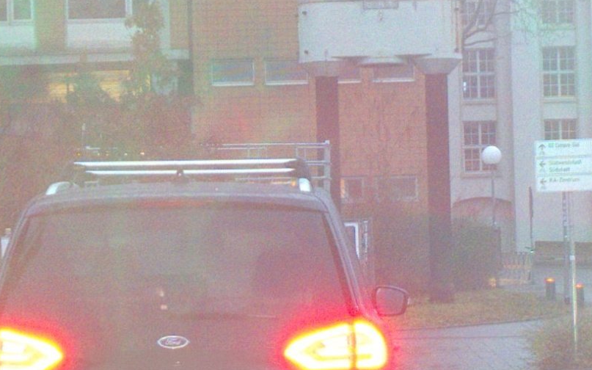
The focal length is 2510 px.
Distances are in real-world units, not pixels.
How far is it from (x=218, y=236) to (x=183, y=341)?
420mm

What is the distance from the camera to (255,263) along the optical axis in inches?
379

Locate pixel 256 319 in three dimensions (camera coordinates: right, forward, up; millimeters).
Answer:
(-154, 9692, -515)

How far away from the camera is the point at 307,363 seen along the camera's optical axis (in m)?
9.59

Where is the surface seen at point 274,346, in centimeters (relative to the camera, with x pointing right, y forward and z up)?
(-8, 958, -61)

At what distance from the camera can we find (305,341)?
31.7 ft

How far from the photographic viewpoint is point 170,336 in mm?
9645

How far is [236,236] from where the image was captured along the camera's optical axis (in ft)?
31.5

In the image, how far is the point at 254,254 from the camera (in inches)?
378

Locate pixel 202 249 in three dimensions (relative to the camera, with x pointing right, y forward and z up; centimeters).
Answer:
(-36, 963, -25)

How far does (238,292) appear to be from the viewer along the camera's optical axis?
960cm

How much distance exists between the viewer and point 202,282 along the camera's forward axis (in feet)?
31.6

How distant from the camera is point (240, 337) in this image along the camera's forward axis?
31.6 feet
